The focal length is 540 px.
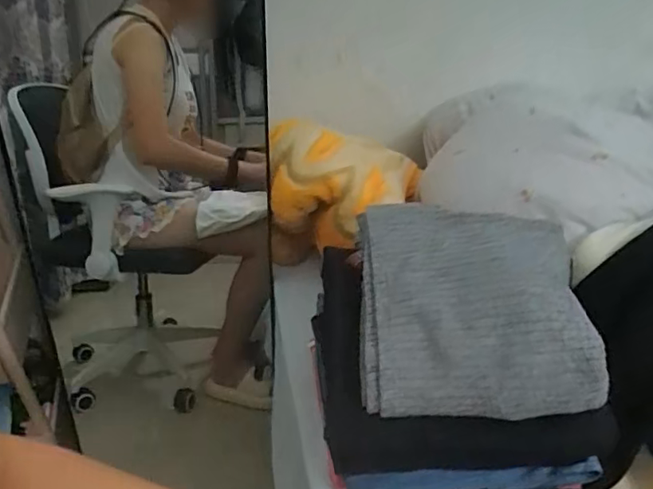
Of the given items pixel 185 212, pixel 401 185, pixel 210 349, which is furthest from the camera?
pixel 210 349

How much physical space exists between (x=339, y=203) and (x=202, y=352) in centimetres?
129.8

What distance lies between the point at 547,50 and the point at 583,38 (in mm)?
61

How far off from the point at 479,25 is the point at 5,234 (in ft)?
3.219

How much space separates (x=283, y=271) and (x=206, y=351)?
1070 mm

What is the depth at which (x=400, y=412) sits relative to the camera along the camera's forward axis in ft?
1.513

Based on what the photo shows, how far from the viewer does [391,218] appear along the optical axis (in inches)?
22.51

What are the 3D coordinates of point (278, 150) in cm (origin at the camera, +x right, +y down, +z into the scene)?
(-7.3, -14.1, 80.7)

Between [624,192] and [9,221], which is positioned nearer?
[624,192]

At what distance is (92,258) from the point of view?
55.78 inches

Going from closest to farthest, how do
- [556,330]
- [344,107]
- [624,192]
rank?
[556,330] → [624,192] → [344,107]

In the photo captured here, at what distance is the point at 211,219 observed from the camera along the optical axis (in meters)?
1.462

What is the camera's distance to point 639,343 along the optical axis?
562mm

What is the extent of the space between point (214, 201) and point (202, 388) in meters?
0.600

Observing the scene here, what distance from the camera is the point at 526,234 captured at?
52.1cm

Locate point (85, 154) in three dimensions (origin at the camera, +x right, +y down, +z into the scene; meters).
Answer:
(-0.659, -0.246, 1.424)

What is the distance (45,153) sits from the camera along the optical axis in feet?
4.649

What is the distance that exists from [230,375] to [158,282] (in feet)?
4.241

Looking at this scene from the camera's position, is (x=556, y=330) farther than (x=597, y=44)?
No

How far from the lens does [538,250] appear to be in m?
0.504

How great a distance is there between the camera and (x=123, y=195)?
139.1 cm

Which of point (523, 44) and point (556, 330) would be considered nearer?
point (556, 330)

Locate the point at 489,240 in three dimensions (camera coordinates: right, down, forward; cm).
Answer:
(15.3, -0.4, 52.0)
